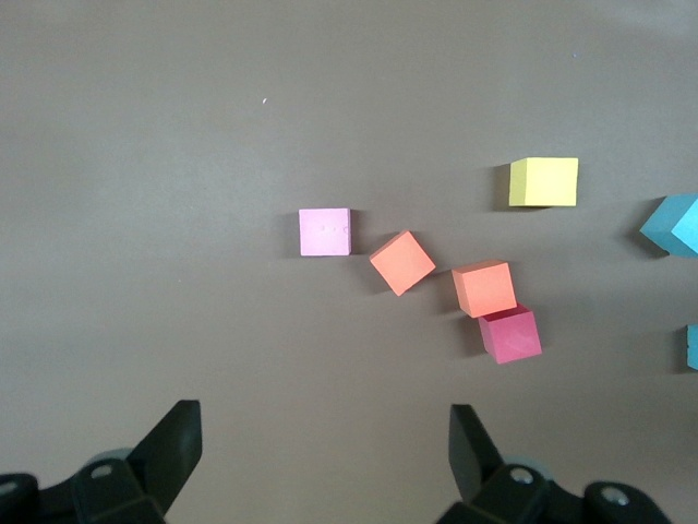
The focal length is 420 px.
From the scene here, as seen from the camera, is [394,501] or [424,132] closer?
[424,132]

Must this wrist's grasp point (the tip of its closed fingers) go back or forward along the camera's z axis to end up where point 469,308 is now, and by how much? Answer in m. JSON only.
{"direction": "forward", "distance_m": 0.384}

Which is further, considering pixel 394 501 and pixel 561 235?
pixel 394 501

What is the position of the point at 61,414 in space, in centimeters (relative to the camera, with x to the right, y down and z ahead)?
(-44.4, 22.6, 64.0)

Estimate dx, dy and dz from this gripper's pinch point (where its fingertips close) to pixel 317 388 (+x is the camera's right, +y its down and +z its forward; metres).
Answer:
(-0.041, 0.118, 0.462)

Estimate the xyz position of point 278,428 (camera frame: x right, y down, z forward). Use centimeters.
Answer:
(-11.1, 24.4, 63.5)

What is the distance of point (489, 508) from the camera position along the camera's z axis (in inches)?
3.49

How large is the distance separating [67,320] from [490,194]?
64.4cm

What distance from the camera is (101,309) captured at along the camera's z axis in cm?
62.0

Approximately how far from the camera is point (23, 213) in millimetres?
606

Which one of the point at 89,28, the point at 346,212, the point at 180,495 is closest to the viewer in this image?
the point at 346,212

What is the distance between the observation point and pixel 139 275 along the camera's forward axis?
2.011 feet

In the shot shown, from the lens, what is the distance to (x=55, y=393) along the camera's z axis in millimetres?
637

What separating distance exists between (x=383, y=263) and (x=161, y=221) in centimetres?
32.4

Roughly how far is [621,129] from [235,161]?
53.5 centimetres

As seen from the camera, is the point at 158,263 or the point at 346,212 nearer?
the point at 346,212

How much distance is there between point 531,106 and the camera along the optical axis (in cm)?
57.4

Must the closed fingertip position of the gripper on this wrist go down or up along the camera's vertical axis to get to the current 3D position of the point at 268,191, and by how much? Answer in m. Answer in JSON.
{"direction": "up", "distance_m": 0.168}

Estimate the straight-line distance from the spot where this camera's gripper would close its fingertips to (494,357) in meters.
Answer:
0.451

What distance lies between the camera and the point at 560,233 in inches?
23.36

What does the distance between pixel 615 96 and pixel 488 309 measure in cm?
34.1

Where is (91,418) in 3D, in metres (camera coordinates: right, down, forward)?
(-0.399, 0.232, 0.640)

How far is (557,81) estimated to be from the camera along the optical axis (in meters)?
0.569

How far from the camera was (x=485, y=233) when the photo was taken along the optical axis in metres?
0.596

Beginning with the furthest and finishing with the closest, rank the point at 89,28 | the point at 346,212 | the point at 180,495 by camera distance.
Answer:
the point at 180,495 → the point at 89,28 → the point at 346,212

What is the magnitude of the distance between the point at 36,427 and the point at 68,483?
703 millimetres

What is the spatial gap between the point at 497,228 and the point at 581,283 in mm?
145
